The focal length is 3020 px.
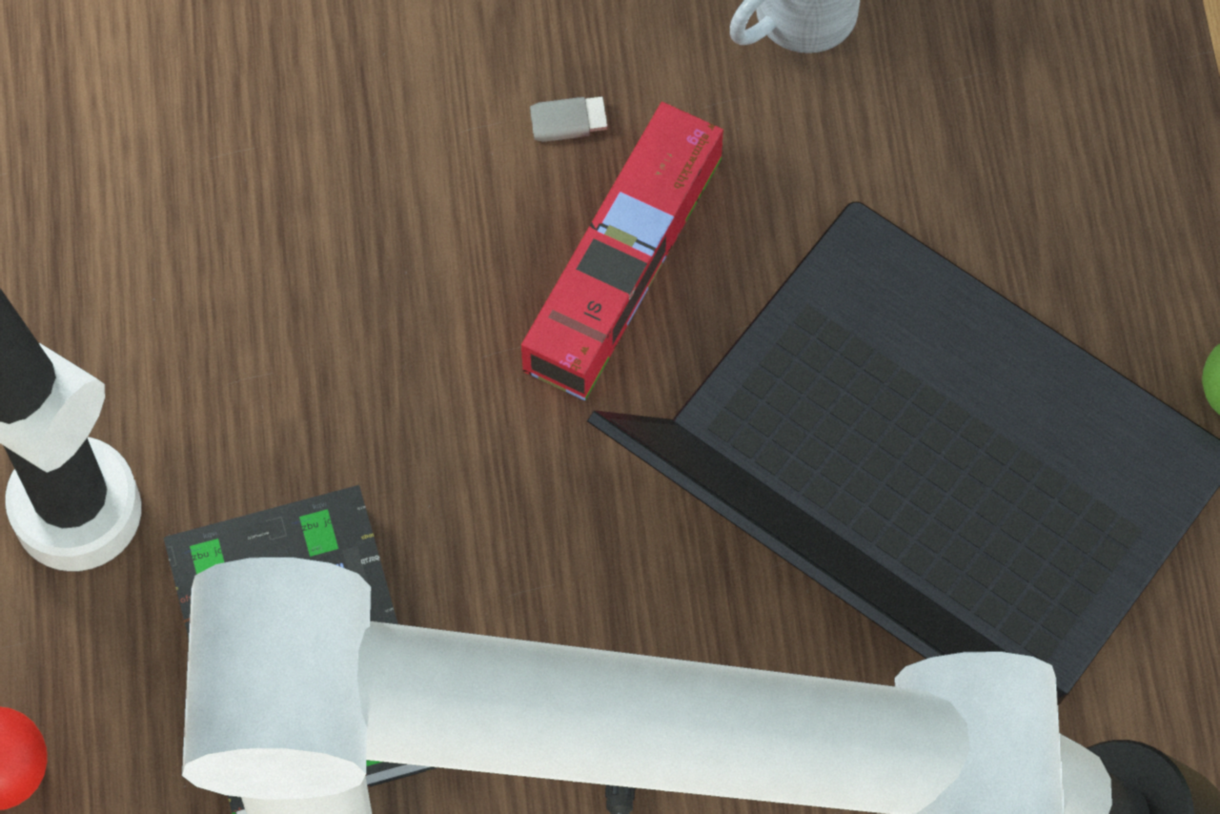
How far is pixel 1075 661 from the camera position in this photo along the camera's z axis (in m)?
1.892

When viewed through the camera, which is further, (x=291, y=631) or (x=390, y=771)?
(x=390, y=771)

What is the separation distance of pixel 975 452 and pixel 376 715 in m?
0.862

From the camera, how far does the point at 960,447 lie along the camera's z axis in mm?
1947

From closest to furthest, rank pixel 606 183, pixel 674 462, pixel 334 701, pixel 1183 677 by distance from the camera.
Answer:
1. pixel 334 701
2. pixel 674 462
3. pixel 1183 677
4. pixel 606 183

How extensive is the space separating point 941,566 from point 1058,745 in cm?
62.2

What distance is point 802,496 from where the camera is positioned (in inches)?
76.19

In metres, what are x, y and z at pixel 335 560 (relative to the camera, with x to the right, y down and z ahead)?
(-0.173, 0.097, 1.902)

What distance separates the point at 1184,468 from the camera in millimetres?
1943

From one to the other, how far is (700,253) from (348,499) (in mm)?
295

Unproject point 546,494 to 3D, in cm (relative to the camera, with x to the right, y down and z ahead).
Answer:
(-4.1, 5.6, 194.9)

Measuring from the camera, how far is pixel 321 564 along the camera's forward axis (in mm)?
1149

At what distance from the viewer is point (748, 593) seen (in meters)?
1.922

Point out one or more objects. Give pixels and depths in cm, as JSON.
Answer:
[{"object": "plug", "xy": [567, 118], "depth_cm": 204.4}]

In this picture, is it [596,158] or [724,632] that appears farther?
[596,158]

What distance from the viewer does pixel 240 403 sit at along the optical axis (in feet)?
6.475

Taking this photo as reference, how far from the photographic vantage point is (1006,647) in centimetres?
189.5

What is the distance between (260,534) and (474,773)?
0.667 feet
